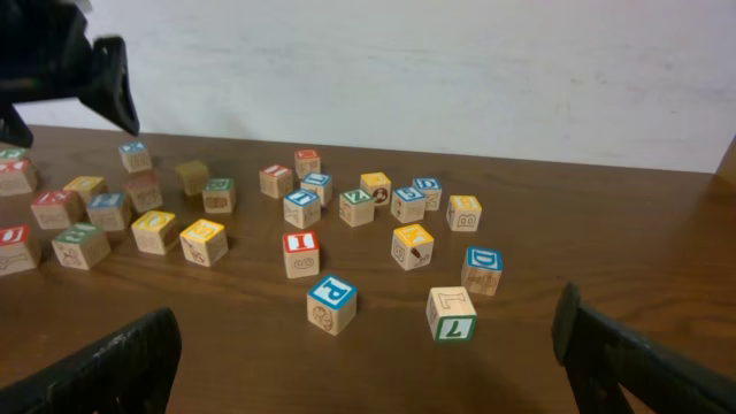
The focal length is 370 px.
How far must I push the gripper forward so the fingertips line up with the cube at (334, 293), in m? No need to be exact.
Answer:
0.17 meters
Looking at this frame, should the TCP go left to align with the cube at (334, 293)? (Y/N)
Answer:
Y
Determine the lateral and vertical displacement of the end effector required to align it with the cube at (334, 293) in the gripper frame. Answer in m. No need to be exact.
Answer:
0.02 meters left / 0.11 meters down
